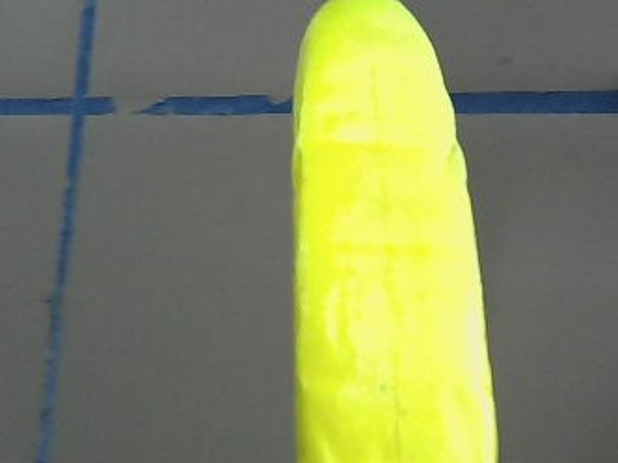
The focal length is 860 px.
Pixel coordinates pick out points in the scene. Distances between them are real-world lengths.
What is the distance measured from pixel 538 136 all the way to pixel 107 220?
0.787 feet

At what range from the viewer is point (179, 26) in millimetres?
470

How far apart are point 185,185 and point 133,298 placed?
6.8 cm

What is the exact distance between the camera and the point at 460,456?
12.2 cm

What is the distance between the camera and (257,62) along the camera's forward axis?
1.464 ft

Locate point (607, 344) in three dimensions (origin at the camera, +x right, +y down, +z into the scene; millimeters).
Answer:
(125, 47, 359)

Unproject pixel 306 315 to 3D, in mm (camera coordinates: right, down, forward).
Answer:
(0, 13, 133)

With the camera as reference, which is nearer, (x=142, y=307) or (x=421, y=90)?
(x=421, y=90)

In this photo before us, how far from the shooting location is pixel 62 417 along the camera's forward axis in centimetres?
48.3

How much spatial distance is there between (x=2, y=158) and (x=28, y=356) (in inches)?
4.71

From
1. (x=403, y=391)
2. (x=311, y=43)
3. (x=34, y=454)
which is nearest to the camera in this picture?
(x=403, y=391)

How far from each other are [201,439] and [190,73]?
19.3 cm

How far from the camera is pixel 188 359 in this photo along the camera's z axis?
1.474 feet

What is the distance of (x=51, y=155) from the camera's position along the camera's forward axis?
0.503 metres

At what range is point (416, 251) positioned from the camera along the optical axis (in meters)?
0.131

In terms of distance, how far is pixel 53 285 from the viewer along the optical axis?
493 mm

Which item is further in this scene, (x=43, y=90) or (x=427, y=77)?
(x=43, y=90)

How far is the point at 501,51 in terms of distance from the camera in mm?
389

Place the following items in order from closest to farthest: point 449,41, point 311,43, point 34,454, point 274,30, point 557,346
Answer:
point 311,43
point 557,346
point 449,41
point 274,30
point 34,454

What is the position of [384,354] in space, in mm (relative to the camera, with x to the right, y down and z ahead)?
(11, 18, 126)

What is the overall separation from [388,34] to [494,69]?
25.8cm

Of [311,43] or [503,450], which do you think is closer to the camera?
[311,43]

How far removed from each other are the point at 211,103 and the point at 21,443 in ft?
0.727
